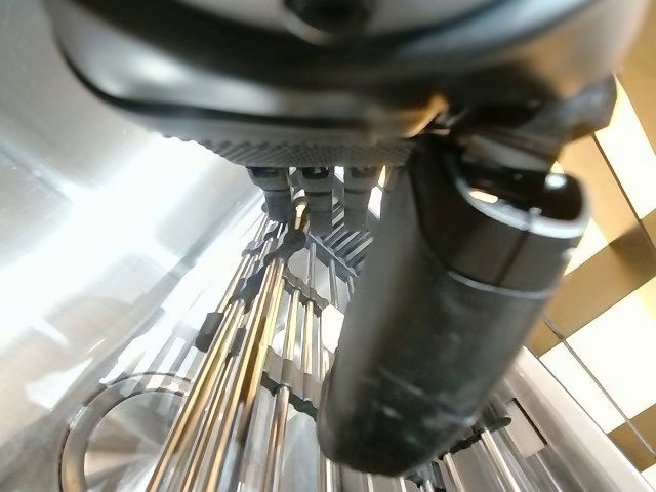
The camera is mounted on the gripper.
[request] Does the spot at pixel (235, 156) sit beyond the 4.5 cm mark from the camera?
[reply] yes
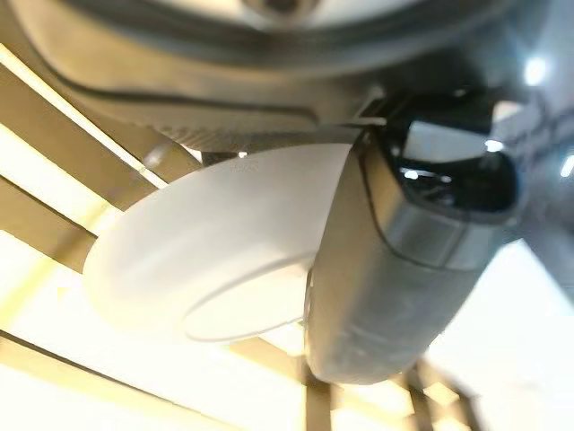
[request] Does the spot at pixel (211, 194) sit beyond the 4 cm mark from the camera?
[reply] yes
